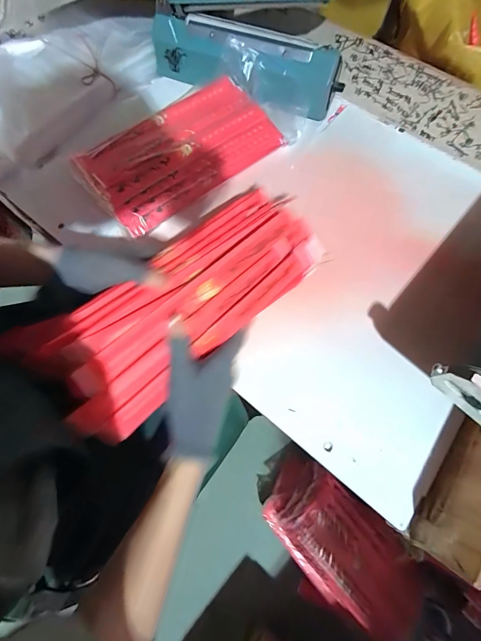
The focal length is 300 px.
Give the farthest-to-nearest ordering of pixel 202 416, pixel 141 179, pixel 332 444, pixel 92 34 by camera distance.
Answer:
1. pixel 92 34
2. pixel 141 179
3. pixel 332 444
4. pixel 202 416

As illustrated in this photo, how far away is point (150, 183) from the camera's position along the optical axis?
1.283ft

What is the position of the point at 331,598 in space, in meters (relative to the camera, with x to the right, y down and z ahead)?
(0.192, 0.580, 0.704)

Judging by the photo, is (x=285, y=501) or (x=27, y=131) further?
(x=285, y=501)

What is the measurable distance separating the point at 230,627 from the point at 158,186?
35.85 inches

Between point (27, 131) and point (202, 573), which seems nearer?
point (27, 131)

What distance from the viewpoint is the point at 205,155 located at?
40.4cm

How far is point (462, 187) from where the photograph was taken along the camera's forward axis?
1.525 ft

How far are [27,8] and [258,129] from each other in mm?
453

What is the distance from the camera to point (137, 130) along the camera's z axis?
1.351 ft

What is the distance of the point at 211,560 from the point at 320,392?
616 mm

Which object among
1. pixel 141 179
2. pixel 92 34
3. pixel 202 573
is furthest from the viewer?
pixel 202 573

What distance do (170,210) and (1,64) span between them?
43.0 centimetres

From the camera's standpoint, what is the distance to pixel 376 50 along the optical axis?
16.37 inches

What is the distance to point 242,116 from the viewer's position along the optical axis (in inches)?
16.56

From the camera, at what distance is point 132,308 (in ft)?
1.04

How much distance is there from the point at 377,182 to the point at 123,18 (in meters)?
0.54

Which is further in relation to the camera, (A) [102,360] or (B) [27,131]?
(B) [27,131]

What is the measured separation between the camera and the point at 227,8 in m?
0.40

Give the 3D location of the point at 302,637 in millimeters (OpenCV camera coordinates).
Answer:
(148, 754, 812)

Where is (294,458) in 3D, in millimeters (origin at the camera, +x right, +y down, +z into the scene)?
(142, 352, 839)

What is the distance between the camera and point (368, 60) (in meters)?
0.43

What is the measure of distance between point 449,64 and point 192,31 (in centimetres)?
38.4
